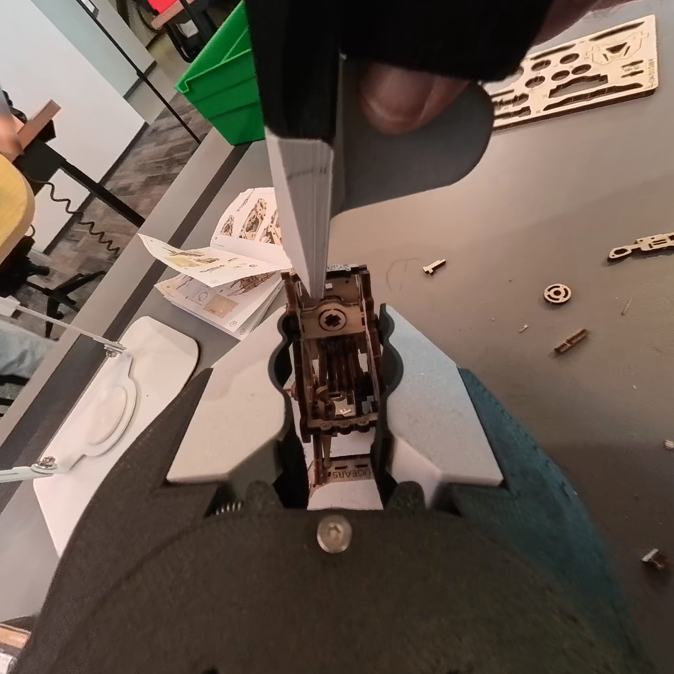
In three-dimensional space, how far apart are the white tray at pixel (109, 383) and the open instruction booklet at pixel (233, 277)? Use a full sentence.
As the crow flies, the white tray at pixel (109, 383) to the open instruction booklet at pixel (233, 277) is 0.226m.
Report the depth value at point (371, 212). Use a full sentence.
Point (371, 212) is at a depth of 0.273m.
Looking at this photo, what's the depth of the green bin at pixel (222, 84)? Use a full sentence.
The camera depth at the green bin at pixel (222, 84) is 0.375m.
How far is the green bin at pixel (222, 84) to the grey table at pixel (510, 383)? Use a full sentence.
The segment joining the green bin at pixel (222, 84) and the grey table at pixel (510, 383) has a length of 0.490m.
i need the depth for the open instruction booklet at pixel (233, 277)
Use a full sentence.
The distance between the lens and the open instruction booklet at pixel (233, 277) is 0.248m.
Which of point (343, 176) and point (54, 216) is the camera farther from? Use a full sentence.
In this photo, of point (343, 176) and point (54, 216), the more distant one is point (54, 216).
